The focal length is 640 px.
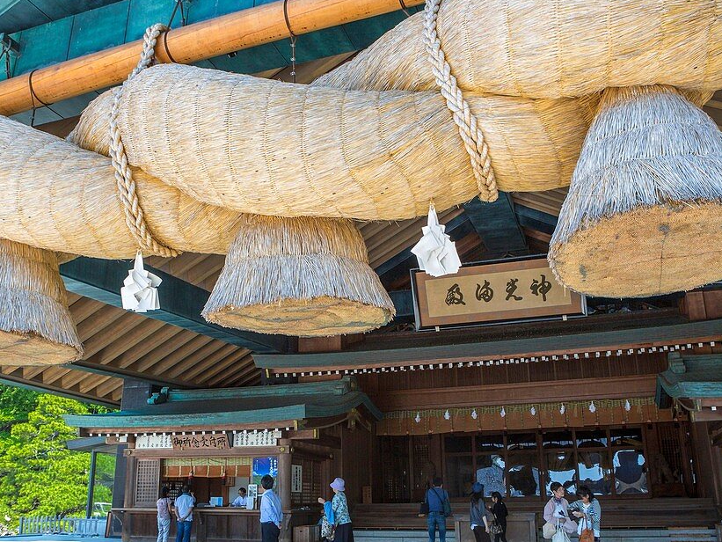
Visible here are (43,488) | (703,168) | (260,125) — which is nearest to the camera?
(703,168)

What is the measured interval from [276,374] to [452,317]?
3660mm

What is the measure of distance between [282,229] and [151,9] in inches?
49.2

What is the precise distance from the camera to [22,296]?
74.6 inches

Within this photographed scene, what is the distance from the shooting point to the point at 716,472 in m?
9.63

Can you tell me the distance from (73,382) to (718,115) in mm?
10626

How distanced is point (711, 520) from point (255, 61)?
10339mm

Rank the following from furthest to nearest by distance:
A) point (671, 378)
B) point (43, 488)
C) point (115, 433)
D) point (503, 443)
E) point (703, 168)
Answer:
point (43, 488) > point (503, 443) > point (115, 433) > point (671, 378) > point (703, 168)

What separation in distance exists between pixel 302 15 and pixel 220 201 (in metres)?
0.77

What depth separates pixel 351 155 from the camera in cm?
137

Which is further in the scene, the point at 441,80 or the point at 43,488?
the point at 43,488

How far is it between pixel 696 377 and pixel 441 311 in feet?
11.9

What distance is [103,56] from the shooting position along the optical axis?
2061 mm

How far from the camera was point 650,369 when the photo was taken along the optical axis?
36.9 feet

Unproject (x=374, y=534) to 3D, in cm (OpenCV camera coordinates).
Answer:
(23, 448, 1078)

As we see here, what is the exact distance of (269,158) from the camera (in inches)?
55.2

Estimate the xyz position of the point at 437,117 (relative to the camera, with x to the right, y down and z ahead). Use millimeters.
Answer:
(160, -320, 1356)

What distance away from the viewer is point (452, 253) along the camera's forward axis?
167 cm

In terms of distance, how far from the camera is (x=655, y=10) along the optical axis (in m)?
1.21

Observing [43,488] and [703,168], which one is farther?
[43,488]

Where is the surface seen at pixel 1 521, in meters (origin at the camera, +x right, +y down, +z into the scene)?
(-9.28, 6.46, 16.32)

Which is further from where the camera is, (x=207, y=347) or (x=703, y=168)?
(x=207, y=347)

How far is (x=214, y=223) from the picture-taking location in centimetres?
170
